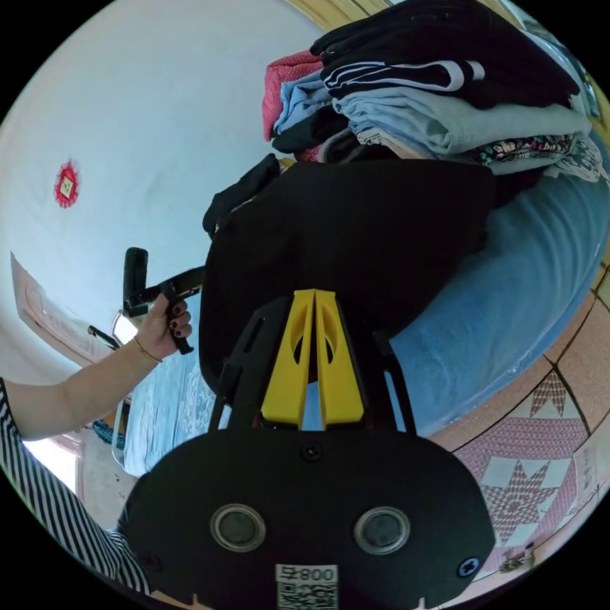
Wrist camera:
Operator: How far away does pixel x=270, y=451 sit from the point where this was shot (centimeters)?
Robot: around 4.6 centimeters
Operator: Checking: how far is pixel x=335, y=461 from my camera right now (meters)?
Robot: around 0.043 meters
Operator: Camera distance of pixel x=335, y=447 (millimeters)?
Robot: around 47 millimeters
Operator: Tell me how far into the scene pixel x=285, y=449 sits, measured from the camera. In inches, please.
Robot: around 1.8 inches
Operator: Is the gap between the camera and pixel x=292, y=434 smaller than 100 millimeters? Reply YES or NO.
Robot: YES
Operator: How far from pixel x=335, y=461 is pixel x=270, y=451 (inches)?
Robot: around 0.7 inches
